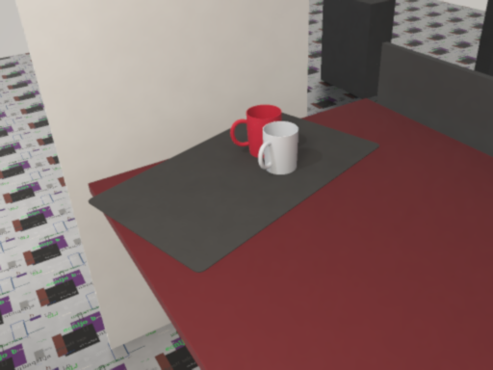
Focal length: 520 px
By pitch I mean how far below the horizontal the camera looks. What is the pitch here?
32°.
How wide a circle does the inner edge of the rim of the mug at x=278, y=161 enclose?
7.7 centimetres.
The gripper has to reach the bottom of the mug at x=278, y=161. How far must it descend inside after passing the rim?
9.5 centimetres.
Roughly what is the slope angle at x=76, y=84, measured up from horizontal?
90°.
